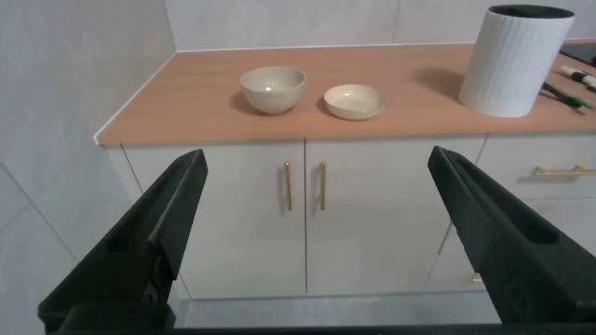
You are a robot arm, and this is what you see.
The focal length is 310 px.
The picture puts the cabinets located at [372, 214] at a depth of seventy-eight centimetres.
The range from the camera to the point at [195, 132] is fifty-nine centimetres.
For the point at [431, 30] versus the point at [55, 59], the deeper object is the point at [431, 30].
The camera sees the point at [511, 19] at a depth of fifty-five centimetres.
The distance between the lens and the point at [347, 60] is ninety-five centimetres.
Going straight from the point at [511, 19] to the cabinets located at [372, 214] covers fifty centimetres.
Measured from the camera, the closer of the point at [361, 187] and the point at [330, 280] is the point at [361, 187].
